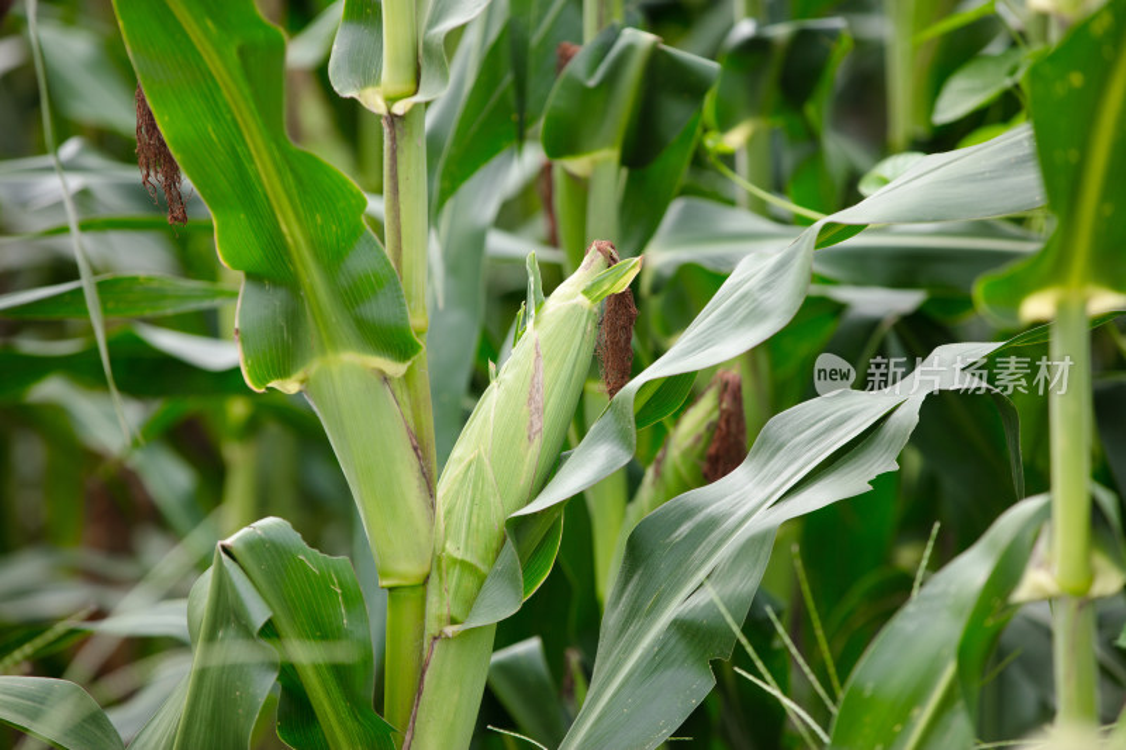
Please report the distance between the lens and the green leaf at x=766, y=314. Measure in inches. Round it.

30 inches

Camera-to-brown corn silk at x=158, y=162 range (inches)? Round it.

30 inches

Which one is deeper in the image, the corn cob at x=503, y=483 or point x=466, y=259?

point x=466, y=259

